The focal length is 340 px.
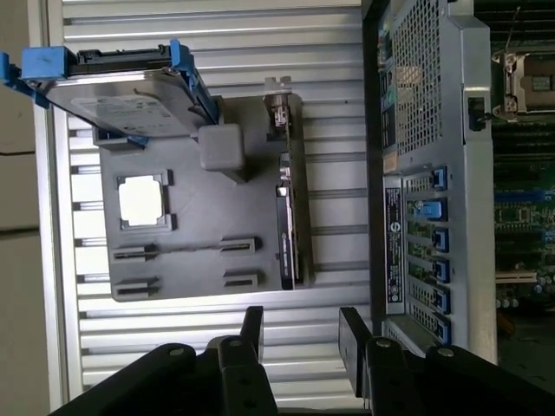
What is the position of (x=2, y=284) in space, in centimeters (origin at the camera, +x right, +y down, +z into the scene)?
(-93.4, 24.7, 114.7)

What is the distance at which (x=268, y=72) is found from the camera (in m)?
0.37

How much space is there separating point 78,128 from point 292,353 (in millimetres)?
336

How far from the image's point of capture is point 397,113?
0.30 metres

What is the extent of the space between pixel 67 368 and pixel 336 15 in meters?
0.48

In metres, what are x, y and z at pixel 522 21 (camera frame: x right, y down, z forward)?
(0.248, -0.194, 0.345)

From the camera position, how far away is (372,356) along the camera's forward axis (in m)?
0.10

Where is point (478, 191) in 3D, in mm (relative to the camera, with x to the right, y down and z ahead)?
(117, -12, 198)

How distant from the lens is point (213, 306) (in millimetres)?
370

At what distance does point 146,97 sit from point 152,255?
175 mm

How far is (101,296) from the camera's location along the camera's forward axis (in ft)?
1.21

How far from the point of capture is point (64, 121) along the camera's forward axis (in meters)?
0.36

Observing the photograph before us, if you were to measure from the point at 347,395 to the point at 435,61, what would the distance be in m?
0.34

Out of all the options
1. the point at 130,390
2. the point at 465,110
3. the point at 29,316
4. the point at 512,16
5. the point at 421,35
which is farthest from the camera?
the point at 29,316

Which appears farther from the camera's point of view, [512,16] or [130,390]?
[512,16]

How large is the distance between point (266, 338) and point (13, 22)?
1127 mm

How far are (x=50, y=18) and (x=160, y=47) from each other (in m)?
0.25

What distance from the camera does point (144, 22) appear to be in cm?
36.6

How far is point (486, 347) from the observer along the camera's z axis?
200 millimetres

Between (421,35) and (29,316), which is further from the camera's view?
(29,316)

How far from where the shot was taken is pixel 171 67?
212 millimetres

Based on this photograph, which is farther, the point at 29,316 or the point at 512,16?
the point at 29,316

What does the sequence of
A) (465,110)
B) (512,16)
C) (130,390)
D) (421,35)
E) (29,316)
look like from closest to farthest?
(130,390) → (465,110) → (421,35) → (512,16) → (29,316)
